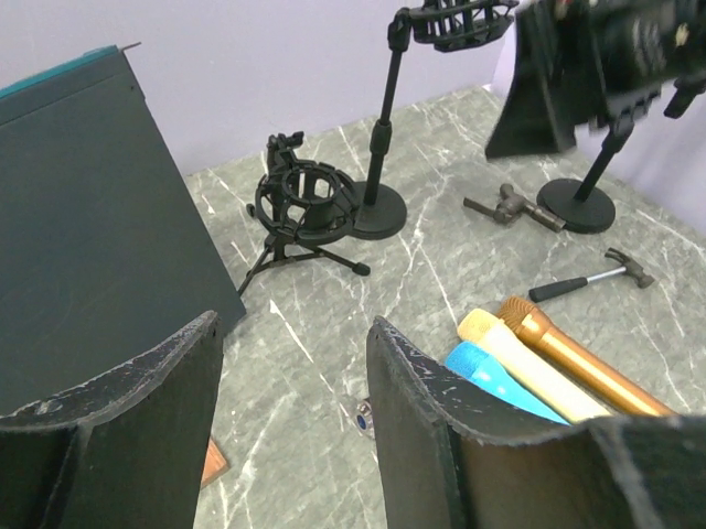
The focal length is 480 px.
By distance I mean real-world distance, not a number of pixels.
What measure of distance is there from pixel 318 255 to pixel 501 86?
59.3cm

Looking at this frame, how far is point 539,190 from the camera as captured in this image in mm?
748

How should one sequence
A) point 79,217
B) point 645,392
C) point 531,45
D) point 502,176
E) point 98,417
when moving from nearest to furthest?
point 98,417, point 531,45, point 79,217, point 645,392, point 502,176

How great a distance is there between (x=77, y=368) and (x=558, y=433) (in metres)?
0.431

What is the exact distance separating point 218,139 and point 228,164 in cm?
4.3

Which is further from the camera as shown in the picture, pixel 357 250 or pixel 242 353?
pixel 357 250

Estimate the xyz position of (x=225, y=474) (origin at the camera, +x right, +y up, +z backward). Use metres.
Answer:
(-0.121, -0.199, -0.440)

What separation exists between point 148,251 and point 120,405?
374mm

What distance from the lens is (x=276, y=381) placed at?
1.662 ft

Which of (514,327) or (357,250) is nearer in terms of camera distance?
(514,327)

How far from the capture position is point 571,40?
1.025ft

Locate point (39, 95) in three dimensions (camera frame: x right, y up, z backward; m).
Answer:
(-0.229, 0.124, -0.328)

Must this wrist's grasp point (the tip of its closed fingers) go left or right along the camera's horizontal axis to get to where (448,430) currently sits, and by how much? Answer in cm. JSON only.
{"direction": "right", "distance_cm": 3.1}

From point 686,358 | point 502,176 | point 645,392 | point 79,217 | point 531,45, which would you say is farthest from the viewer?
point 502,176

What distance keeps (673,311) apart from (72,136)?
695 mm

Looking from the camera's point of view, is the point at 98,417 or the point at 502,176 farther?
the point at 502,176

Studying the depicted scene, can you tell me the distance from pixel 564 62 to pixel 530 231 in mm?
406

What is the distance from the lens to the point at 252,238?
2.097 ft

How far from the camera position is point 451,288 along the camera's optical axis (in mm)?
615

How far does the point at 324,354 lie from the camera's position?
1.753 feet

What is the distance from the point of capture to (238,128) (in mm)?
717

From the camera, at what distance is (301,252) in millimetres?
632

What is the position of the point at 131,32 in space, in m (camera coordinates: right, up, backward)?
(-0.263, 0.276, -0.544)

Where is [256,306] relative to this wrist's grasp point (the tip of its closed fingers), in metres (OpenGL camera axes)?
(-0.099, -0.033, -0.418)

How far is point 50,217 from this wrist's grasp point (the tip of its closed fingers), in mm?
299

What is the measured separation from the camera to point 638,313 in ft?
2.032

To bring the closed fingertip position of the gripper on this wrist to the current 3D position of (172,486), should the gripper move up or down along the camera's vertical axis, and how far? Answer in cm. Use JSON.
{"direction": "down", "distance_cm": 2.7}
